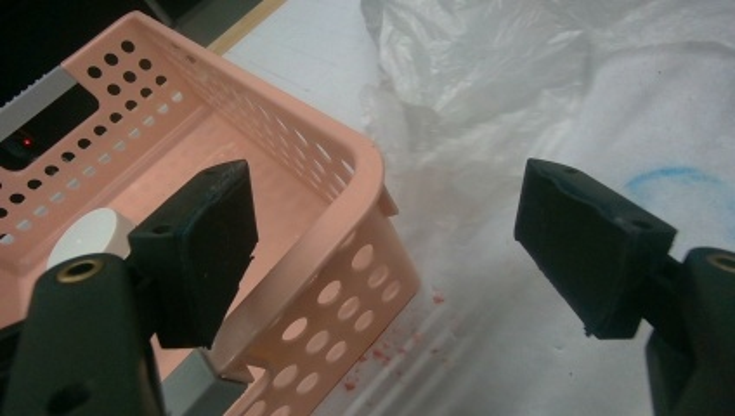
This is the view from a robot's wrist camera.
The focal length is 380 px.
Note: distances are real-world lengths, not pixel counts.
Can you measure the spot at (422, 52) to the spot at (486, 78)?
0.057 meters
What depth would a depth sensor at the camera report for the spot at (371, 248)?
0.117 meters
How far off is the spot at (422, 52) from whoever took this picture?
0.255 meters
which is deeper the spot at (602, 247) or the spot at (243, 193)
the spot at (243, 193)
